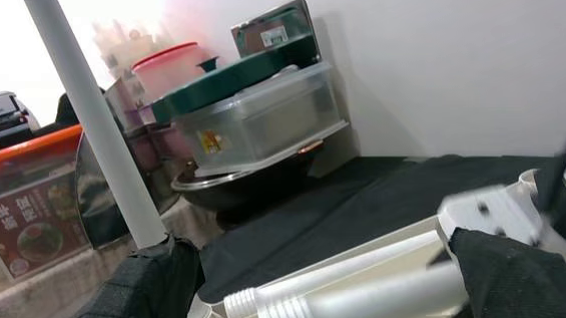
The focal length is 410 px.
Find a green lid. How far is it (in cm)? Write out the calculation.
Pixel: (218, 84)
Endpoints: (153, 111), (315, 45)
Apparent span = √((315 − 153)² + (111 − 45)²) = 175 px
Real span ≈ 37.8 cm
Distance from the camera = focal length × real span / apparent span = 410 × 37.8 / 175 = 88.6 cm
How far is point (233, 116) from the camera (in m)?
0.793
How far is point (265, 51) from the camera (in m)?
0.865
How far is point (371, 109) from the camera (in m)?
0.901
